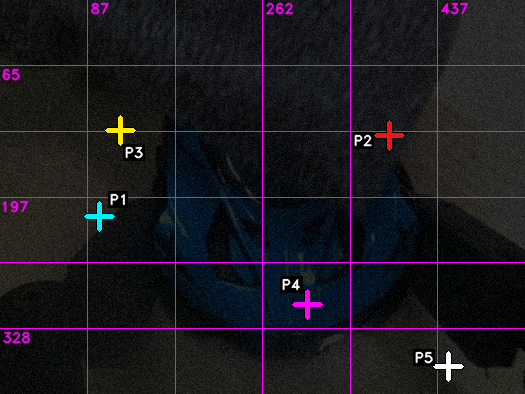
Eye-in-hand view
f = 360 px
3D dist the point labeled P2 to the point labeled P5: 6 cm
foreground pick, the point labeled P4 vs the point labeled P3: The point labeled P4
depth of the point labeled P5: 9 cm
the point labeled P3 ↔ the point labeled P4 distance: 10 cm
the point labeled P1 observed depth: 11 cm
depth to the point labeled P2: 8 cm
